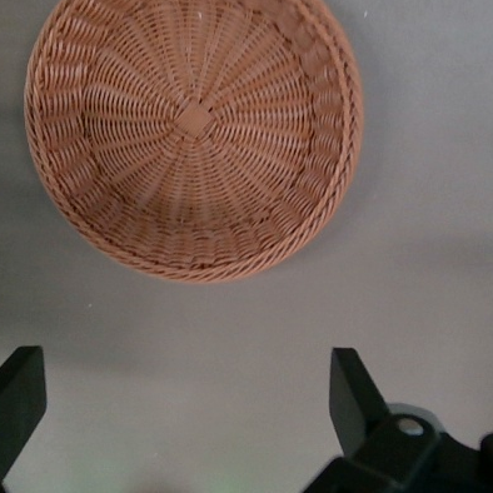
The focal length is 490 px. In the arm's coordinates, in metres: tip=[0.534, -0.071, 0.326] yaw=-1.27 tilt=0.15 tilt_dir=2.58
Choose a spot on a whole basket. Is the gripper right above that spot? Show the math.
Whole basket: at (193, 111)
Going straight down, the gripper lands at: (250, 168)
Error right in the picture ≈ -0.054 m
Error up in the picture ≈ 0.053 m
Picture right, in the arm's axes = (cos(yaw), sin(yaw)) = (cos(-1.27), sin(-1.27)) = (0.296, -0.955)
Picture up, in the arm's axes = (-sin(yaw), cos(yaw)) = (0.955, 0.296)
Move = error right × picture right + error up × picture up = -0.054 × (0.296, -0.955) + 0.053 × (0.955, 0.296) = (0.035, 0.067) m
New position = tip + move = (0.534, -0.071) + (0.035, 0.067) = (0.569, -0.004) m
Length of the move = √(0.035² + 0.067²) = 0.076 m
Lined up (within 0.02 m)? 0.076 ≥ 0.02, so no
